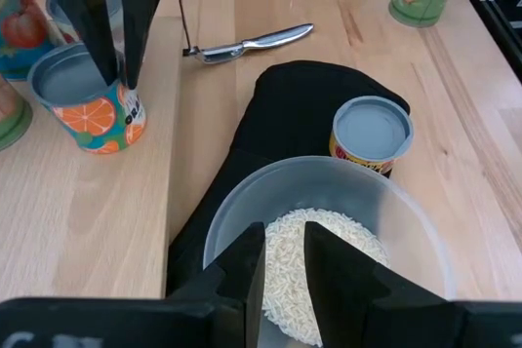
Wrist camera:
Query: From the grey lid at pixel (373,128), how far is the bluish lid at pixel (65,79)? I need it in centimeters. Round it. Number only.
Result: 24
